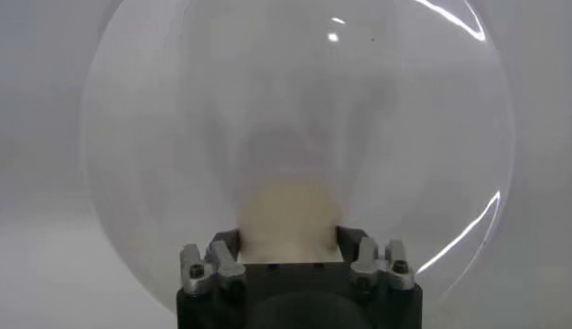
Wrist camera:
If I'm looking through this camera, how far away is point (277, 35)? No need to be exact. Approximately 25cm.
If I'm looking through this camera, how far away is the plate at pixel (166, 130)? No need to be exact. Approximately 24cm.
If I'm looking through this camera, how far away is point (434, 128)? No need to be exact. Approximately 25cm.
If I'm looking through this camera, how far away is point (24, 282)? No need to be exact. Approximately 24cm.
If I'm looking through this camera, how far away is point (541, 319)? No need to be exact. Approximately 25cm.
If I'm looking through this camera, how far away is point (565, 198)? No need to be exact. Approximately 26cm.
